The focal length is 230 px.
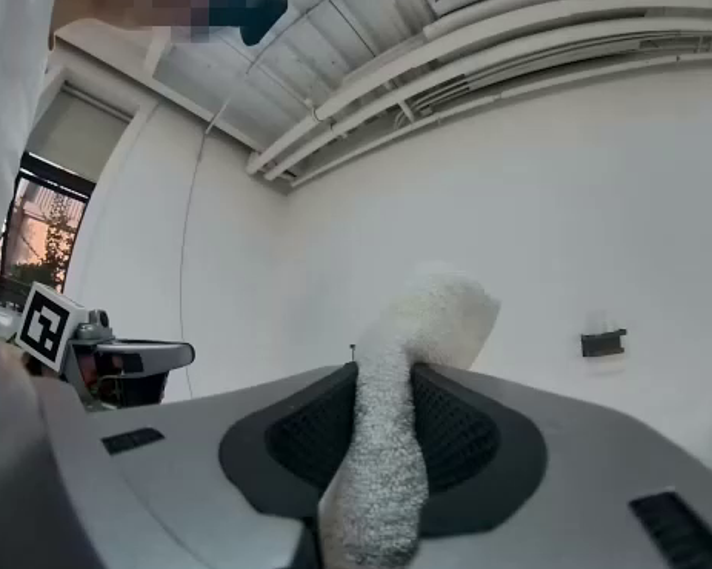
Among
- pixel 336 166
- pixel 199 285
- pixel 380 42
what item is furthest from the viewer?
pixel 336 166

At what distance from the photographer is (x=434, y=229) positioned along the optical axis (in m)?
1.385

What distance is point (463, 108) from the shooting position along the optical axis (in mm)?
1275

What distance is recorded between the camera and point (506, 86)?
1.087m

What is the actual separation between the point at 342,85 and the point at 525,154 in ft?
5.133

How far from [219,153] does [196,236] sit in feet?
3.068

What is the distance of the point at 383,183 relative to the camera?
1.741 metres

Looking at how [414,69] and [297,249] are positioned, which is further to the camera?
[297,249]

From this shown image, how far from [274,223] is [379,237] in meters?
1.439

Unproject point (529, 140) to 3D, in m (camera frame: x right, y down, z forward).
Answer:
(1.093, -0.880, 1.045)

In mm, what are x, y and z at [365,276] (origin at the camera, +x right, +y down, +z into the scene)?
(65, -59, 1670)

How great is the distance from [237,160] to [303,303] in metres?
1.716

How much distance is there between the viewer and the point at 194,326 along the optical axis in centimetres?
176.8

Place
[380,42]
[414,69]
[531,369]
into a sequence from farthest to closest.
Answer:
1. [414,69]
2. [380,42]
3. [531,369]

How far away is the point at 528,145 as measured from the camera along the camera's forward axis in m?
1.050

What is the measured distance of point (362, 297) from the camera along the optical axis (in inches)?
64.81

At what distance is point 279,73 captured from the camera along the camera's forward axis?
149.1cm

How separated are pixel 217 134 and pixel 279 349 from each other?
2295 millimetres

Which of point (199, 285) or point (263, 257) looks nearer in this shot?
point (199, 285)

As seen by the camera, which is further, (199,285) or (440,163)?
(199,285)

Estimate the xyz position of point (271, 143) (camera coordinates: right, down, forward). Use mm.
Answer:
(-980, -1527, 2234)

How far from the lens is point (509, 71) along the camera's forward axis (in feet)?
3.297

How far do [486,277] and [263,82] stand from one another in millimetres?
2430
